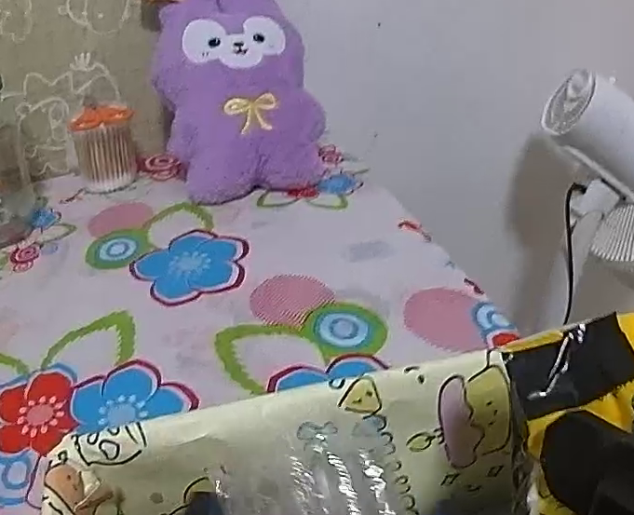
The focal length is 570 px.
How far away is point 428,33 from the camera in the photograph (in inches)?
24.33

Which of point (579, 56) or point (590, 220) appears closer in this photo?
point (590, 220)

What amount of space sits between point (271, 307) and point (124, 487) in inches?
8.28

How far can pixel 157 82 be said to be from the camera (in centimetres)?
48.4

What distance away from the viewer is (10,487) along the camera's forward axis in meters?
0.234

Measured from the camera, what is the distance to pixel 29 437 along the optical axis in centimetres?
26.2

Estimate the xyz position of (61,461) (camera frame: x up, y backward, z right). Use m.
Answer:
(-0.051, -0.133, -0.067)

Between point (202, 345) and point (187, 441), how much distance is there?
181mm

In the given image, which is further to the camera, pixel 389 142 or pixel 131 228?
pixel 389 142

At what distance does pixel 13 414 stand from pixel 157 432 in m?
0.185

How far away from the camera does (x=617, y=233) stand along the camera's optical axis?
617 millimetres

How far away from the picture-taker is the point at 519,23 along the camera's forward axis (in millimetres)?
641

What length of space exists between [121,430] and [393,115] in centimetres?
57.6

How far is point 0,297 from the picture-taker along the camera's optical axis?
0.370 metres

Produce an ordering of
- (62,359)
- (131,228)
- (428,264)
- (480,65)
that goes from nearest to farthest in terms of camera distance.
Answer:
(62,359)
(428,264)
(131,228)
(480,65)

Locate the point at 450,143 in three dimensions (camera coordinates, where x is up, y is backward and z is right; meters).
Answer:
(0.146, -0.702, 0.165)

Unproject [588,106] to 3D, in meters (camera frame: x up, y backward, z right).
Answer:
(0.167, -0.537, 0.278)

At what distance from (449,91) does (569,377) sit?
0.607 m

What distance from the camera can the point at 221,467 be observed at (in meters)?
0.151

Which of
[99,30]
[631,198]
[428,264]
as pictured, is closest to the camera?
[428,264]

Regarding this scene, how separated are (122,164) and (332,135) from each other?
9.67 inches

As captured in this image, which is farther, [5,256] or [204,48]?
[204,48]

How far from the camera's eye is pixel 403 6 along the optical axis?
1.940 ft
